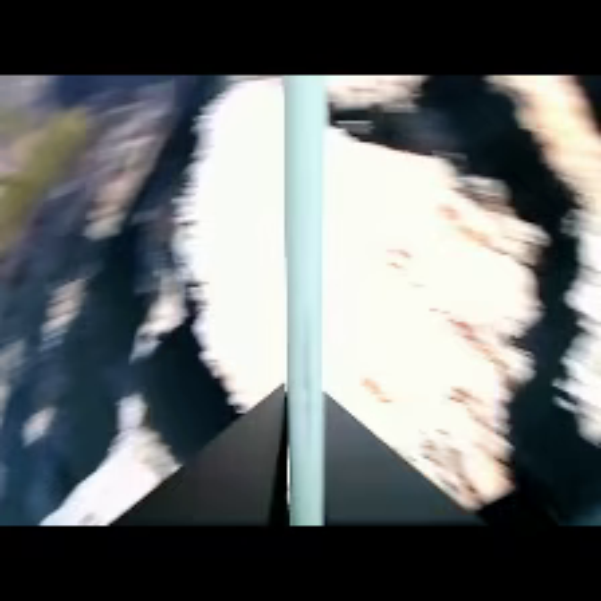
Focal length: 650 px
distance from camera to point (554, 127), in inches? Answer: Roughly 13.9 in from the viewpoint.
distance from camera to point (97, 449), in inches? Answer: Roughly 16.4 in from the viewpoint.
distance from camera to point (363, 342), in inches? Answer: Roughly 15.0 in from the viewpoint.
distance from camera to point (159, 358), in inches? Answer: Roughly 15.9 in from the viewpoint.
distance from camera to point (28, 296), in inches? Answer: Roughly 16.3 in from the viewpoint.
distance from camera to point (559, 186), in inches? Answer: Roughly 14.0 in from the viewpoint.
